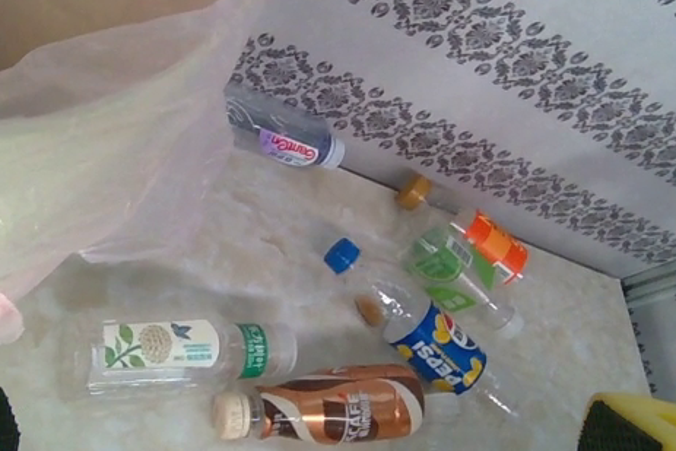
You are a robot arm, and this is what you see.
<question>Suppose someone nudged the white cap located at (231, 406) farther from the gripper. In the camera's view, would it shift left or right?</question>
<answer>left</answer>
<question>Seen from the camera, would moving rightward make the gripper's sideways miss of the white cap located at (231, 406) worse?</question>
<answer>yes</answer>
